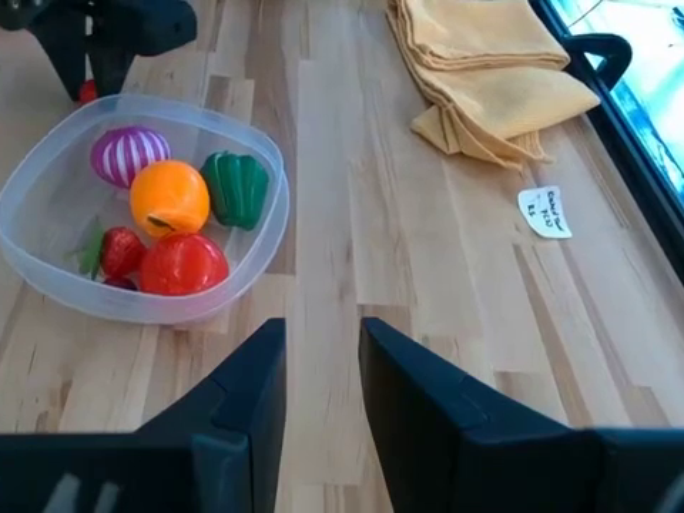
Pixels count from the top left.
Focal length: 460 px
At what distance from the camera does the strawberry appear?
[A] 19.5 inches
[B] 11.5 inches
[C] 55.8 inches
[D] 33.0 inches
[B]
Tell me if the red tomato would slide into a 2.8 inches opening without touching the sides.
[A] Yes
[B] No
[A]
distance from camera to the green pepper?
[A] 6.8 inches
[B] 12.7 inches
[B]
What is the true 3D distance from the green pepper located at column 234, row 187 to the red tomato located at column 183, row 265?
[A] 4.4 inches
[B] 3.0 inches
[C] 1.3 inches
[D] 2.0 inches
[B]
